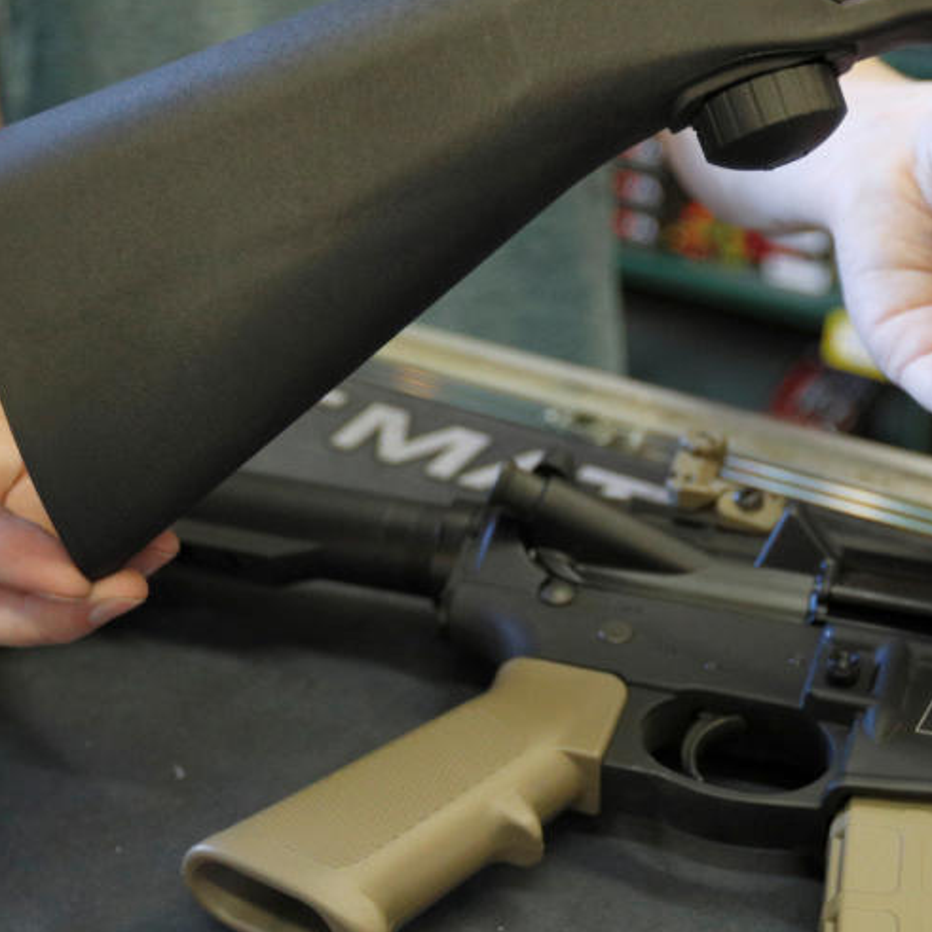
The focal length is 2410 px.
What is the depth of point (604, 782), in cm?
61.6
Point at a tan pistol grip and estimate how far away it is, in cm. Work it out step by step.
Pixel: (410, 817)
Opposite edges: (228, 923), (623, 695)
Span in pixels = √((623 - 228)² + (923 - 695)²) = 456 px
Physical span ≈ 11.1 cm
Depth = focal length × physical span / span in pixels = 2410 × 11.1 / 456 = 58.7 cm
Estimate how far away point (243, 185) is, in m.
0.528
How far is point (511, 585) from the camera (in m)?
0.662
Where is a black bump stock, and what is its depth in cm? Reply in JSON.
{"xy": [511, 107], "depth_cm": 52.9}
